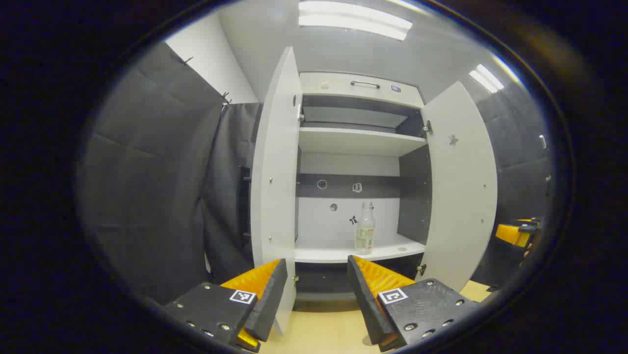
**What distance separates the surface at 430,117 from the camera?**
42.9 cm or so.

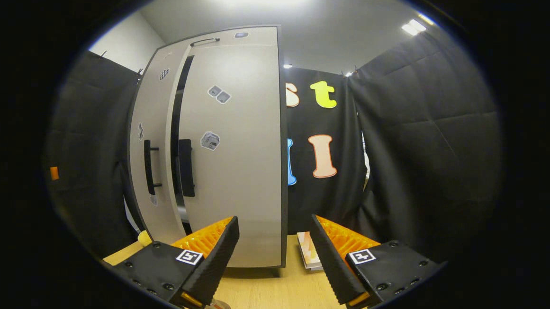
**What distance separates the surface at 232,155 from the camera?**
32.2 cm or so.

